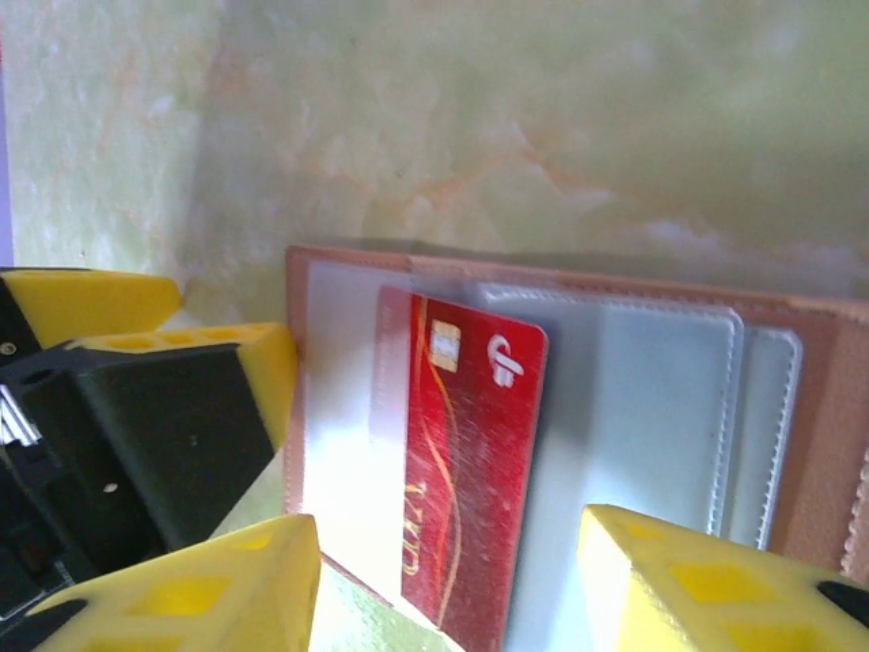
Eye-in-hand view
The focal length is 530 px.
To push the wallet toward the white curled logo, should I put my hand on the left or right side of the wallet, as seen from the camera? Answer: right
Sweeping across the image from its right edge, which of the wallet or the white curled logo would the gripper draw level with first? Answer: the wallet
